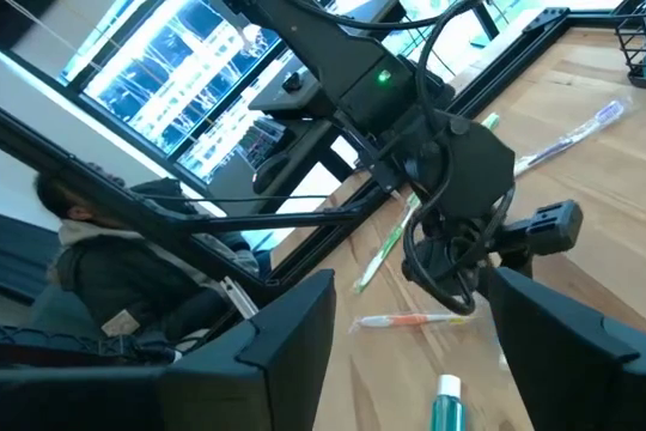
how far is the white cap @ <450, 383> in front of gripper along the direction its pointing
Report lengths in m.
About 0.205 m, forward only.
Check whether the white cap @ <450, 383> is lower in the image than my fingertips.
Yes.
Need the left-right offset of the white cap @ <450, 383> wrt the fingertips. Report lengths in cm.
5.7 cm to the right or so.
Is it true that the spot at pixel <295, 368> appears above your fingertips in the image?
No.
